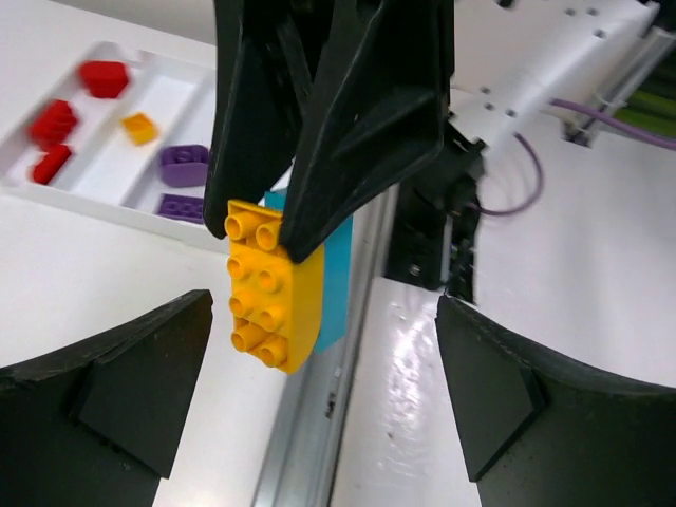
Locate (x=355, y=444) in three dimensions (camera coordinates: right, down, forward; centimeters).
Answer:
(1.6, 17.7, 39.1)

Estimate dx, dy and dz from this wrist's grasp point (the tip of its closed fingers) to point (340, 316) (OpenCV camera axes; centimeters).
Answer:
(0.7, 0.9, 3.4)

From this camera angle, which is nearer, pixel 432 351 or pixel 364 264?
pixel 432 351

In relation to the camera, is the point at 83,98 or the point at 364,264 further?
the point at 83,98

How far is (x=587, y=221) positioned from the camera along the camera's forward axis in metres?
0.60

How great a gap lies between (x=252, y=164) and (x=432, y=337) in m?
0.35

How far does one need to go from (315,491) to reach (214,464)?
0.312ft

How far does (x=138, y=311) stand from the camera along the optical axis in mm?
429

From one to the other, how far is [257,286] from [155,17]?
0.74m

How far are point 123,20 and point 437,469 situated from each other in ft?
2.71

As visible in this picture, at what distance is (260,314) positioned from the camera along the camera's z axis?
15.1cm

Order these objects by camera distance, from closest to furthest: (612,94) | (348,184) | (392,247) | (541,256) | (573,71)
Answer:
(348,184)
(573,71)
(392,247)
(541,256)
(612,94)

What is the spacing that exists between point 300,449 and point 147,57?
0.56 meters

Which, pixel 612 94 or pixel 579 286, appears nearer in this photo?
pixel 579 286

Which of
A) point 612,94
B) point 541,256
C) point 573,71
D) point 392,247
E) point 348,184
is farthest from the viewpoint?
point 612,94

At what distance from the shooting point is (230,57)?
144 mm

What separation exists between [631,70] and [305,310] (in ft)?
2.16

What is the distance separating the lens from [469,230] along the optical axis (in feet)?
1.80

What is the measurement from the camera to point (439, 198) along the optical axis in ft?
1.42

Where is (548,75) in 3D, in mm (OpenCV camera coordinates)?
(201, -173, 391)

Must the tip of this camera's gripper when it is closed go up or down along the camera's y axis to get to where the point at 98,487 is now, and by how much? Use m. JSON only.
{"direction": "down", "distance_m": 0.030}

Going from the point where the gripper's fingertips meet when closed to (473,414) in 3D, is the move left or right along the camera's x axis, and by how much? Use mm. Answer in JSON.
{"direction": "right", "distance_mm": 42}

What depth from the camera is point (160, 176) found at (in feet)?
1.59

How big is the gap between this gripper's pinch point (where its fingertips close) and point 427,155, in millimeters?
71

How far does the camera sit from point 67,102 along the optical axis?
20.30 inches

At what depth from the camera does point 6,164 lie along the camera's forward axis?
481 mm

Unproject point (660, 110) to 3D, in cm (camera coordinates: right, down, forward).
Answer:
(175.8, -80.1, 223.5)
